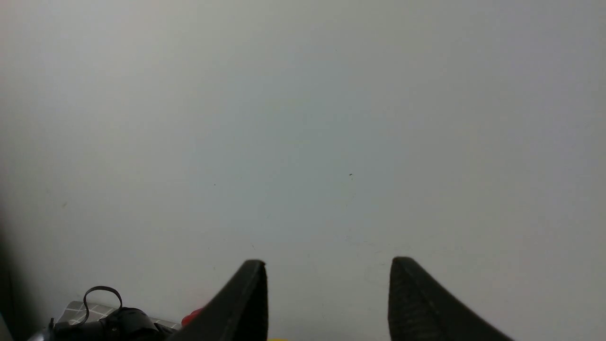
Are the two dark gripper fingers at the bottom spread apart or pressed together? They are spread apart, with a clear gap between them.
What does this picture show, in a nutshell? It shows a robot gripper's dark fingers in front of a mostly blank pale wall, with a few partly visible objects along the bottom left.
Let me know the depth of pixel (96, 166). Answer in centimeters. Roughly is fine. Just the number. 84
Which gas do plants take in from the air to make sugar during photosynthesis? Carbon dioxide
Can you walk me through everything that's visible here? A plain, pale grey surface with a few tiny dark specks fills most of the view. Two dark gripper fingers poke up from the bottom edge, with a bit of yellow showing between them. At the lower left there is a black object with a looped cord or strap, next to something red.
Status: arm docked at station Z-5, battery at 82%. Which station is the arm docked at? Station Z-5
